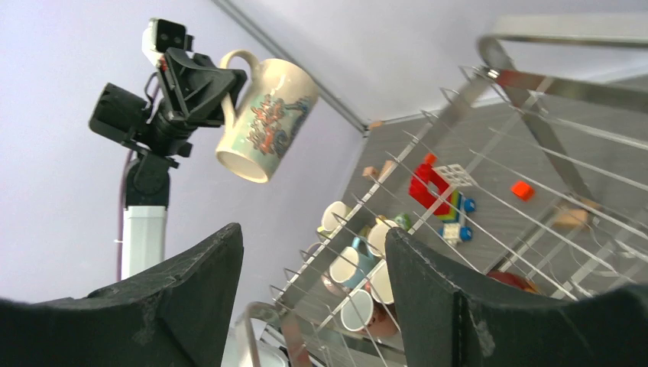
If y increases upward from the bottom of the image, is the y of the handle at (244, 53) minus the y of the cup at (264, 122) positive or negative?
positive
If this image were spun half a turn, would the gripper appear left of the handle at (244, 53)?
yes
